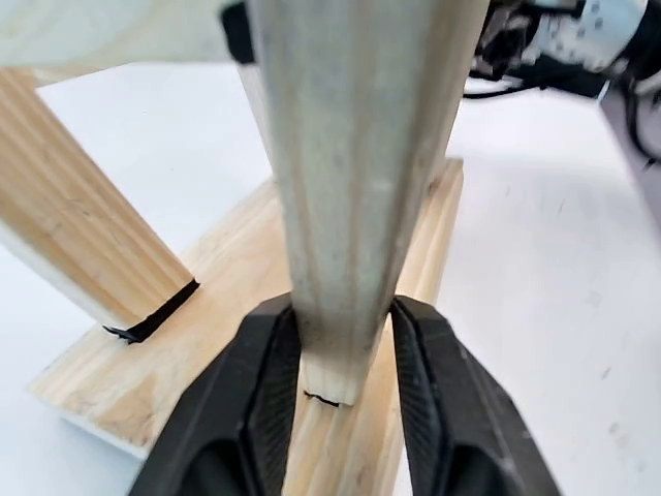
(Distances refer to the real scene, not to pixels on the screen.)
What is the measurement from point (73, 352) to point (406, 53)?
17.4 cm

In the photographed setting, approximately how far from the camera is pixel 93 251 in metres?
0.121

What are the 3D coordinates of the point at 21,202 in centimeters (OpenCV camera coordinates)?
(-10.3, -2.3, 10.0)

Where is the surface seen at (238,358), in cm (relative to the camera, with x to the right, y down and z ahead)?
(-2.1, 1.8, 6.4)

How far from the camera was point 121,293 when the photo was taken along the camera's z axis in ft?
0.422

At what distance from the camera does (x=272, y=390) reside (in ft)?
0.212

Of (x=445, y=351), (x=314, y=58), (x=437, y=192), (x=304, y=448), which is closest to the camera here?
(x=314, y=58)

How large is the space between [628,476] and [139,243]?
0.835 ft

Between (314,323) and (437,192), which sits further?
(437,192)

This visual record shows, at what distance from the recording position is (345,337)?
0.085 meters

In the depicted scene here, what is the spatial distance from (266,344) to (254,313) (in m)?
0.012

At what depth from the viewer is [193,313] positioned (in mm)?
149

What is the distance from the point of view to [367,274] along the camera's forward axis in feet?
0.224

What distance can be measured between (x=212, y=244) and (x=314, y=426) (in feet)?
0.415

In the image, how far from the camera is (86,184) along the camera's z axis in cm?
11.3

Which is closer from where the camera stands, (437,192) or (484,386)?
(484,386)

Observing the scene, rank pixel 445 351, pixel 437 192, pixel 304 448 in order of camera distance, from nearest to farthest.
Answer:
pixel 445 351, pixel 304 448, pixel 437 192

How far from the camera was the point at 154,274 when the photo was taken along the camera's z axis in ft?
0.457

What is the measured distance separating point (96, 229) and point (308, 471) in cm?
11.9

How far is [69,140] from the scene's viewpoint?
107 millimetres

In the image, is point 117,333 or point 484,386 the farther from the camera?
point 117,333

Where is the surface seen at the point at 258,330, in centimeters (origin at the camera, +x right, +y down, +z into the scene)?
(-1.9, 1.3, 7.0)

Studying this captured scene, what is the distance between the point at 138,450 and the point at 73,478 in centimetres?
3.4
